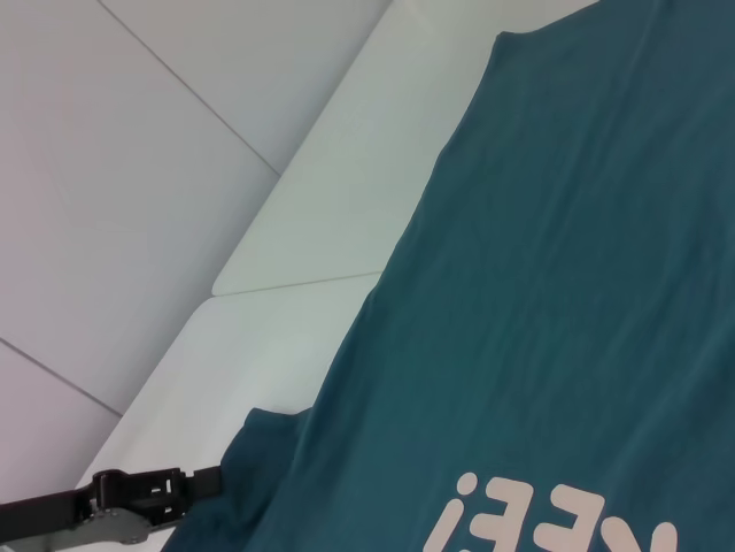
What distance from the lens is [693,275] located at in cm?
36.8

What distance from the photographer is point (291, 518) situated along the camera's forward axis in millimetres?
450

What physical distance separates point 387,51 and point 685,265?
2.280ft

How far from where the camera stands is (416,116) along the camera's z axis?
0.76 meters

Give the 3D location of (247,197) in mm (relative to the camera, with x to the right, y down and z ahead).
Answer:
(-172, -112, 948)

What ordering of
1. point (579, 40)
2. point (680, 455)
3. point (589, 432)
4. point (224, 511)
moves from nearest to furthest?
point (680, 455), point (589, 432), point (224, 511), point (579, 40)

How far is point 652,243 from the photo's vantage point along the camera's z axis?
0.40 metres

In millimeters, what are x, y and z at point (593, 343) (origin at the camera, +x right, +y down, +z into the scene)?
(121, 35, 385)

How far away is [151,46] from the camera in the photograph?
0.85 meters

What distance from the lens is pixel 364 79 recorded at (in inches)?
38.25

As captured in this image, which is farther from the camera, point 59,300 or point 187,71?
point 187,71

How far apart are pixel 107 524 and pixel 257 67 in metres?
0.67

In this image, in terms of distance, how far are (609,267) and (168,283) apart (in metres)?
0.61

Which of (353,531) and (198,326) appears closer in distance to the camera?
(353,531)

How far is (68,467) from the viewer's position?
799mm

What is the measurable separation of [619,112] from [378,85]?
46.2 centimetres

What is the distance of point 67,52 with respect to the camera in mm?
781

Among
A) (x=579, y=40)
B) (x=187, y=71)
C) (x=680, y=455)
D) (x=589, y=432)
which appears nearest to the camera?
(x=680, y=455)

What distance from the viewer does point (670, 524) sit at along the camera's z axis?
0.29 metres

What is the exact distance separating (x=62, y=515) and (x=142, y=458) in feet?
0.82

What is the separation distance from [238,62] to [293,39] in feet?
0.34

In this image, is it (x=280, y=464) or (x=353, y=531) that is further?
(x=280, y=464)

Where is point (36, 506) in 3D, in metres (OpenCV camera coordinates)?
(-0.212, 0.143, 0.441)
